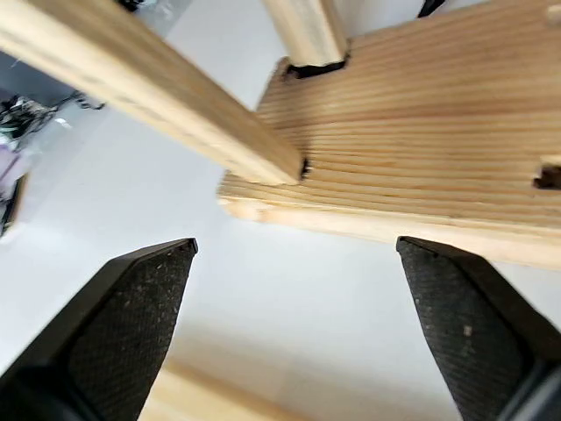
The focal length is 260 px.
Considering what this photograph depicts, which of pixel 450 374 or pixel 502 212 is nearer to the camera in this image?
pixel 450 374

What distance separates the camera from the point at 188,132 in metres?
0.127

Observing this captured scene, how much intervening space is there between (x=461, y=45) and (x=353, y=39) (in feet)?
0.261

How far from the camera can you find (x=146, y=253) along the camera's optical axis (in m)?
0.076

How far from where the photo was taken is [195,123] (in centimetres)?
11.9

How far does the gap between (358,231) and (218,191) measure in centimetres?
10.8

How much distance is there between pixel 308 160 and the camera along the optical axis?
0.176 meters

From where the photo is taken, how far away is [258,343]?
0.526ft

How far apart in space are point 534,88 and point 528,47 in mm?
32

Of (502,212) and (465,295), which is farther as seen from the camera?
(502,212)

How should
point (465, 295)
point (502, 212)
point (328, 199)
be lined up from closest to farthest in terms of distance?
point (465, 295), point (502, 212), point (328, 199)

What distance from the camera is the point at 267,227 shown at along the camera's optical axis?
20.1 centimetres

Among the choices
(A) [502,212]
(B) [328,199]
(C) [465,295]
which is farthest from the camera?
(B) [328,199]

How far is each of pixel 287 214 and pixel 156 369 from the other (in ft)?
0.391

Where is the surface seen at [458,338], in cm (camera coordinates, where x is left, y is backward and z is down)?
(-4.2, -6.6, 2.8)

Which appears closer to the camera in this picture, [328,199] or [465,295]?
[465,295]

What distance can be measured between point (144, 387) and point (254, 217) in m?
0.145

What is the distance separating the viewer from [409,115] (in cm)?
15.7

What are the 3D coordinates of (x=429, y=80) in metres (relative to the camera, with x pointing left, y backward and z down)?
(-0.086, -0.162, -0.090)

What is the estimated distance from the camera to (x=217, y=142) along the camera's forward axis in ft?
0.436

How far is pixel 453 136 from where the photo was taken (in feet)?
0.455

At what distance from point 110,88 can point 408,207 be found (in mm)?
139

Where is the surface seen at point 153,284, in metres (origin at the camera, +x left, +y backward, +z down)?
(0.037, -0.073, 0.016)
